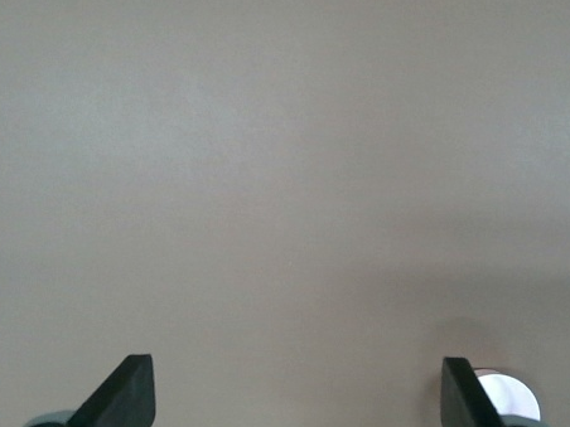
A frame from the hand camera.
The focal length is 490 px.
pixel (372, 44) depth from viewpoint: 60.9 centimeters
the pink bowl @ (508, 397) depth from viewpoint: 62.3 centimeters
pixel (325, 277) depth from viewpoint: 63.9 centimeters
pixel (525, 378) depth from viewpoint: 62.9 centimeters
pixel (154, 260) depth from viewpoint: 65.4 centimeters
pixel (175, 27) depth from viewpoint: 62.6 centimeters
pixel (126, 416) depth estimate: 13.7 centimeters
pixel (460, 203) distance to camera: 61.7 centimeters
